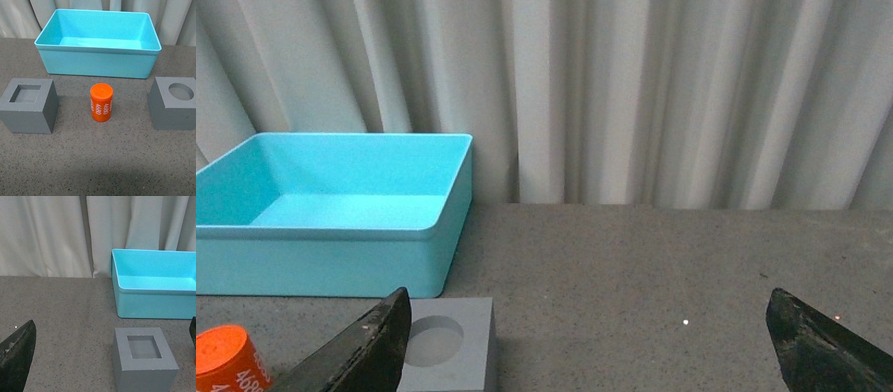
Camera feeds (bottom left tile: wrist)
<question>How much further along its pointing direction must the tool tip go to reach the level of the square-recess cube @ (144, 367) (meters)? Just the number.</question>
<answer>0.107</answer>
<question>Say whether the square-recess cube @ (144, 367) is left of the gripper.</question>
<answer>no</answer>
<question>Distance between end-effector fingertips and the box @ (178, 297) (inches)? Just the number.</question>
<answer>15.2</answer>
